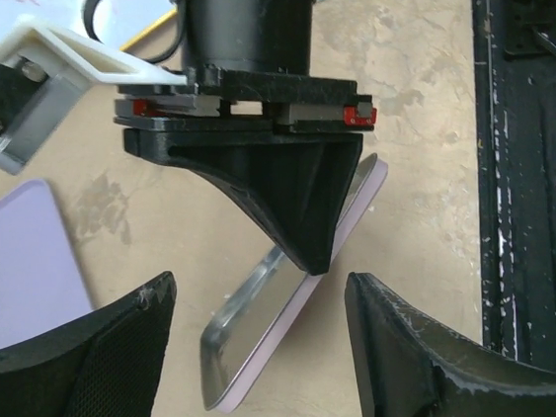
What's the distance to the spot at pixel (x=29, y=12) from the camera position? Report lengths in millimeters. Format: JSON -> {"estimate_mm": 564}
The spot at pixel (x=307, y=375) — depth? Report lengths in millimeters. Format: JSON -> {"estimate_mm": 363}
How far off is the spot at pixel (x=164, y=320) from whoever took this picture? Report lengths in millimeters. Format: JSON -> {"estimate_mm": 132}
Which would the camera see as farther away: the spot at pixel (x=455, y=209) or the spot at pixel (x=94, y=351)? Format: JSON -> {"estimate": "spot at pixel (x=455, y=209)"}
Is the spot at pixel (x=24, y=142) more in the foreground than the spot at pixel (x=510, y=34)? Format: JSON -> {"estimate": true}
